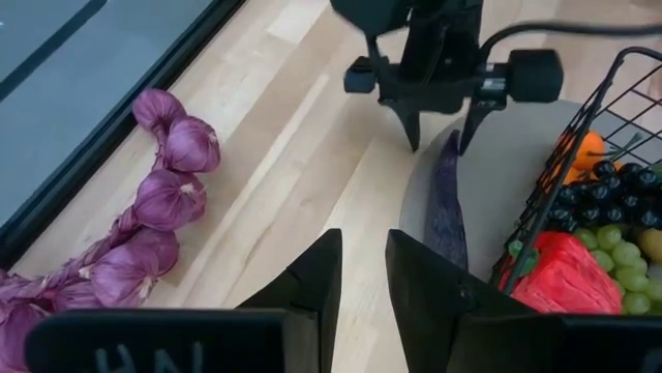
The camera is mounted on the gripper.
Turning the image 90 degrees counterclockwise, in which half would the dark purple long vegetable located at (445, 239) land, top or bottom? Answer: Top
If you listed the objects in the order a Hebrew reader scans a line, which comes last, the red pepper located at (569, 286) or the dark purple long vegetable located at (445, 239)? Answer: The dark purple long vegetable
